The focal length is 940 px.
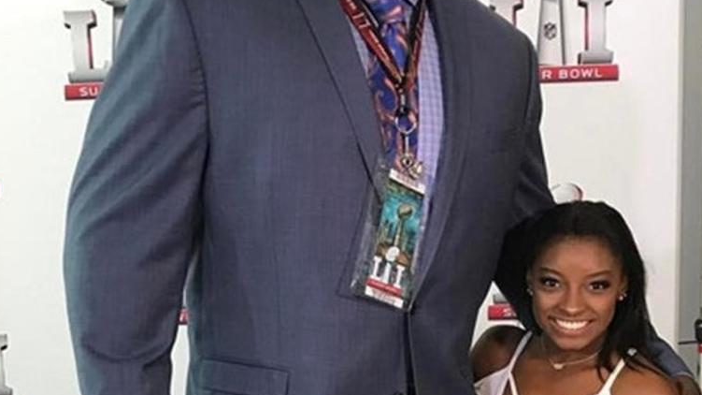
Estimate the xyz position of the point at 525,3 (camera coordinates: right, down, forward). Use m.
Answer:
(0.33, -0.37, 1.75)

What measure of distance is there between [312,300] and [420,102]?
26 cm

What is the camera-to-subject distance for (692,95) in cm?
187

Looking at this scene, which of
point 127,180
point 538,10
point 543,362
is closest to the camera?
point 127,180

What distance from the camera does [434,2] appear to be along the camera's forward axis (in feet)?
3.83

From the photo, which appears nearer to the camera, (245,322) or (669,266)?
(245,322)

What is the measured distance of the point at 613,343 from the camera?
1304 millimetres

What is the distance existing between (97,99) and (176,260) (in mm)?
190

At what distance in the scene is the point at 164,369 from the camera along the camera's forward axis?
1063mm

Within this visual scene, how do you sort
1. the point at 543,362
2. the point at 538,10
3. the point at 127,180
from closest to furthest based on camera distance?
the point at 127,180 < the point at 543,362 < the point at 538,10

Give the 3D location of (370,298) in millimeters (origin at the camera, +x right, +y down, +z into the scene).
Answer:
(22, 113, 1067)

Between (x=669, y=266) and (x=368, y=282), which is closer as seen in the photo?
(x=368, y=282)

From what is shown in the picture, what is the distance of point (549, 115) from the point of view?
5.88 ft

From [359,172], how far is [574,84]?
2.87 feet

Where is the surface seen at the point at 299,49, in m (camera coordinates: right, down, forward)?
(-0.06, -0.16, 1.03)

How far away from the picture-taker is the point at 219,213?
105 cm

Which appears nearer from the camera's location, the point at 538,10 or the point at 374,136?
the point at 374,136

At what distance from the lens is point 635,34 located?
68.3 inches

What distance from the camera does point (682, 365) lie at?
51.4 inches

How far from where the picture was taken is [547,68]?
5.83 feet

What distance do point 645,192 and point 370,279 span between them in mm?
908

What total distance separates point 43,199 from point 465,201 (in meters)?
1.05

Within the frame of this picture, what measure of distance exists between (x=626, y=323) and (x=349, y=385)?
1.51ft
